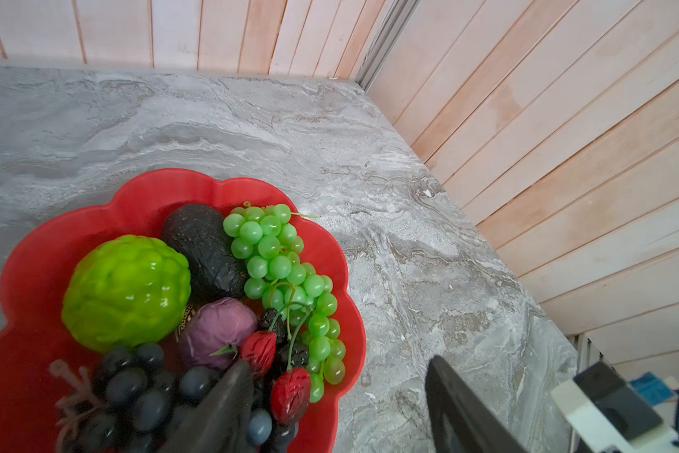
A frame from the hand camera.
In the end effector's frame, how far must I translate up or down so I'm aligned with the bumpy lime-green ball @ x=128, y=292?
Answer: 27 mm down
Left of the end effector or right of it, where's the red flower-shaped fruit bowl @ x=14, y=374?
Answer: left
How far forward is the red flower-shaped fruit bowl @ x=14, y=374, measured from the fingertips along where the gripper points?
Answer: 40 mm
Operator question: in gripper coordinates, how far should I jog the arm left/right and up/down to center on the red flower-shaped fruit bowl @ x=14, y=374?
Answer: 179 mm left, 53 mm down
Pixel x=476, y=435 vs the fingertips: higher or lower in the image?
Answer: lower
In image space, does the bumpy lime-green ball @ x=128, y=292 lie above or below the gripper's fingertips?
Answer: above
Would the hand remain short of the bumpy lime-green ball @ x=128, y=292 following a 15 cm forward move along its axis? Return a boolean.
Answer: false
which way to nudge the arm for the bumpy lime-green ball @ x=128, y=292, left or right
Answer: left
